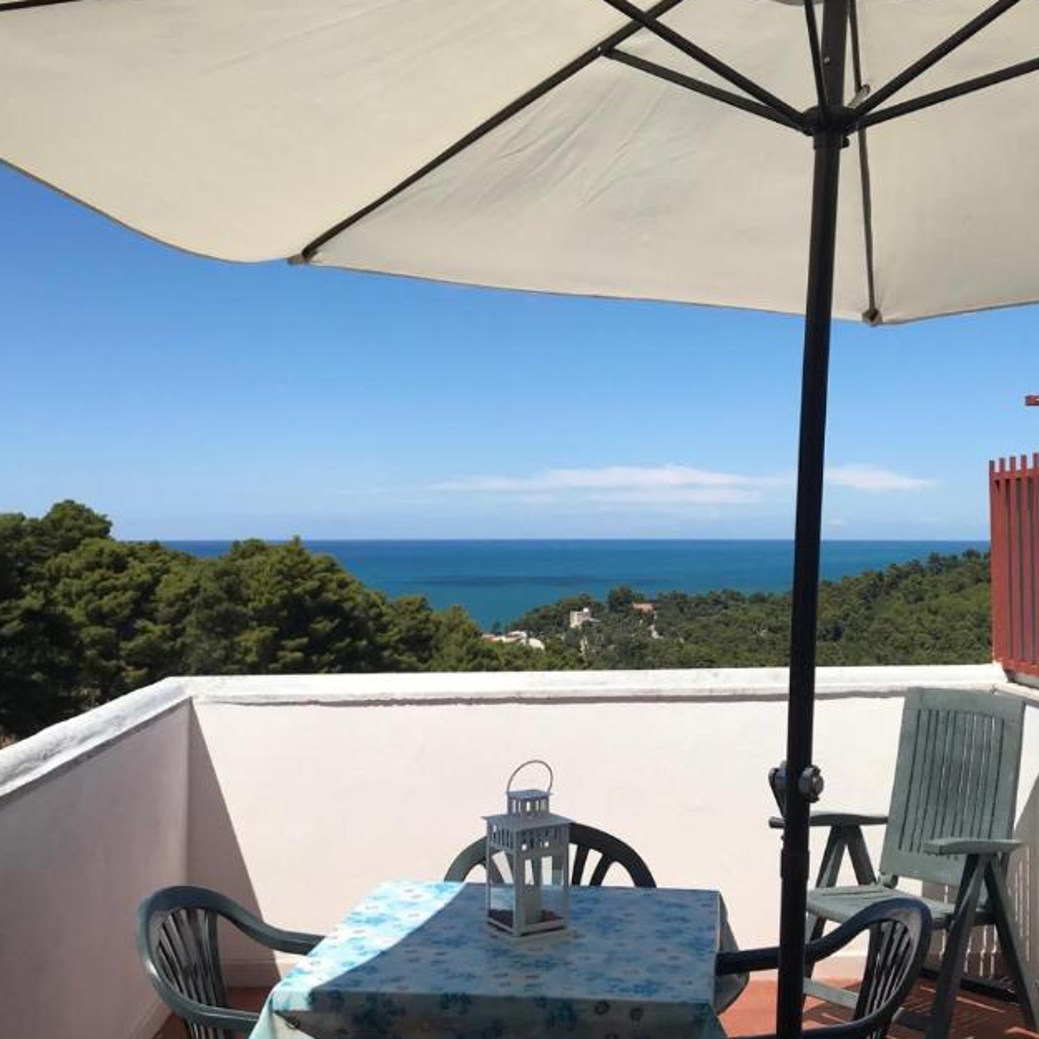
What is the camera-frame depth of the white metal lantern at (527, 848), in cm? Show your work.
Edge pixels: (527, 761), (527, 935)
Real span parallel to the image plane ≈ 33.9 cm
Span in the image = 935 − 761 = 174 px
Focal length ≈ 1240 px
Distance from the camera = focal length × real span / span in the image = 1240 × 33.9 / 174 = 241.6 cm
